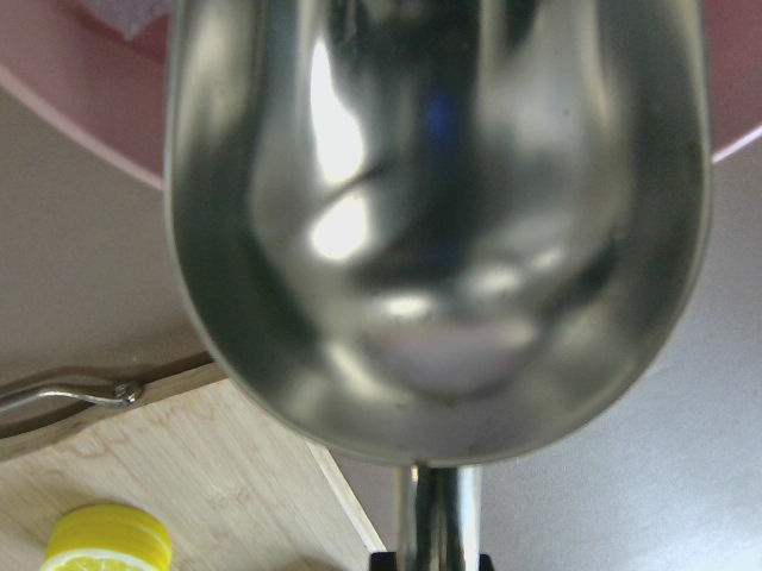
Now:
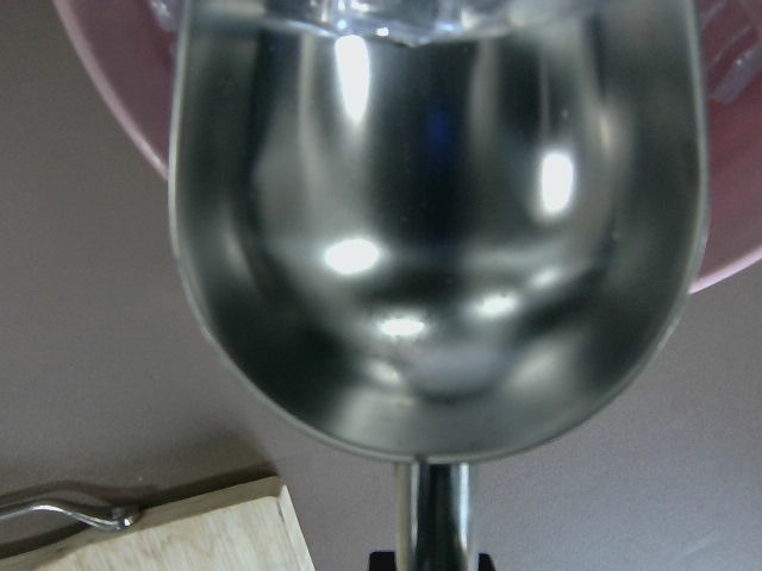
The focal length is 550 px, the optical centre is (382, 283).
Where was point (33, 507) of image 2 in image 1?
[42, 393]
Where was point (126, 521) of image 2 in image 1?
[130, 398]
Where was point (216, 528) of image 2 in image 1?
[213, 398]
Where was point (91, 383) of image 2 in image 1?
[64, 282]
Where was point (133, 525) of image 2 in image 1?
[137, 400]
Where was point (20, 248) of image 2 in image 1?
out of view
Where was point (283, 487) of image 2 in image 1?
hidden
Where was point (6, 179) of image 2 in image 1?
out of view
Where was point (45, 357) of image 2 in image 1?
[12, 261]
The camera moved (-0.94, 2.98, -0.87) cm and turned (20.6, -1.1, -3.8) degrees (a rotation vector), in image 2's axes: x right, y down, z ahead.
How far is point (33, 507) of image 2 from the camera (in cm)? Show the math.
Same point in image 1: (42, 393)
Lens distortion: small
Corrected for the turn = (42, 393) rotated by (-20.6, 1.1, 3.8) degrees = (-6, 594)
Parallax in y = 594 - 507 = 87 px
Pixels from centre = 594 - 283 = 311 px
Depth = (focal length × move down - pixels from centre × move ahead) / parallax = (550 × 2.98 - 311 × (-0.87)) / 87 = (1639 - (-270.57)) / 87 = 1909.57 / 87 = 21.9 cm
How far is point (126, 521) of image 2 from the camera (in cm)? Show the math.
Same point in image 1: (130, 398)
Lens distortion: small
Corrected for the turn = (130, 398) rotated by (-20.6, 1.1, 3.8) degrees = (91, 609)
Parallax in y = 609 - 521 = 88 px
Pixels from centre = 609 - 283 = 326 px
Depth = (focal length × move down - pixels from centre × move ahead) / parallax = (550 × 2.98 - 326 × (-0.87)) / 88 = (1639 - (-283.62)) / 88 = 1922.62 / 88 = 21.8 cm
